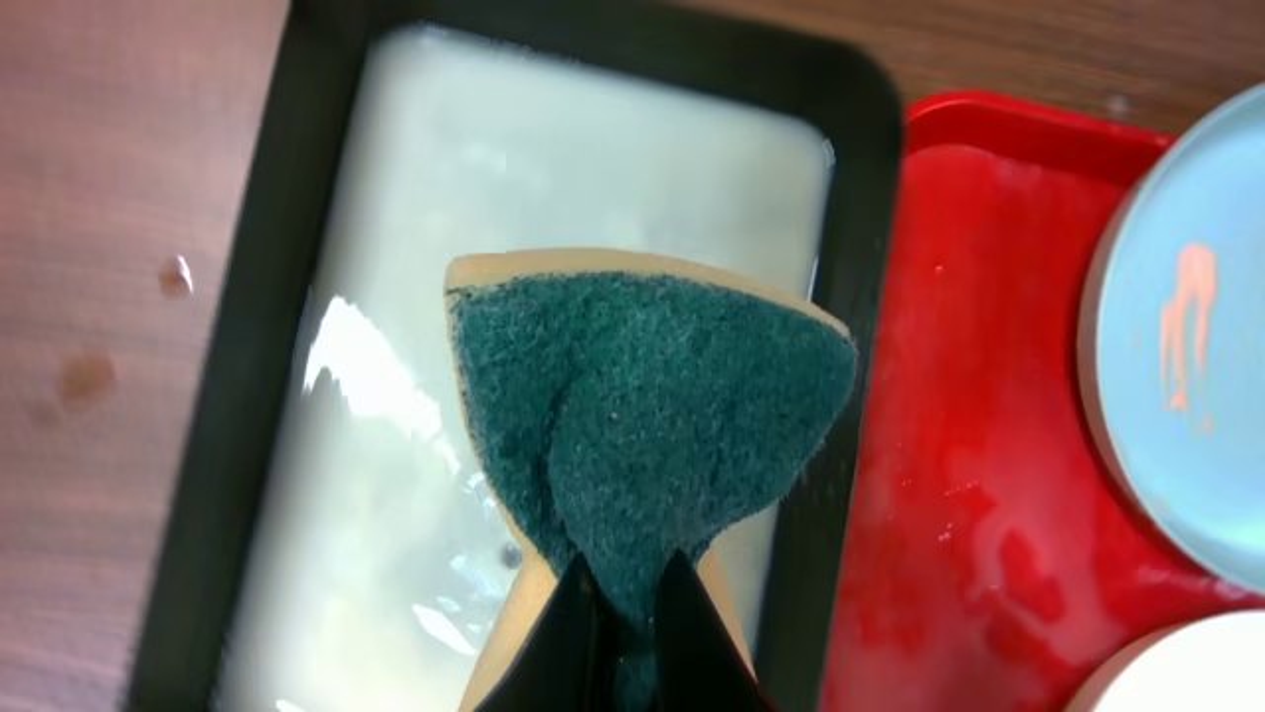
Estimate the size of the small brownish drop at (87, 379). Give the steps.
Physical size ≈ 1.7 cm
Edge pixels: (60, 379), (115, 379)
Size in the image = 115 − 60 = 55 px
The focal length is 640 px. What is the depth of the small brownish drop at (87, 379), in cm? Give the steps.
Depth = focal length × physical size ÷ size in the image = 640 × 1.7 ÷ 55 = 19.8 cm
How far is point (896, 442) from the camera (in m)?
0.232
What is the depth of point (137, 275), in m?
0.213
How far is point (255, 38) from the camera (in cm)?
22.4
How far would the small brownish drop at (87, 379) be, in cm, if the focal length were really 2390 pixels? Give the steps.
Depth = focal length × physical size ÷ size in the image = 2390 × 1.7 ÷ 55 = 73.9 cm
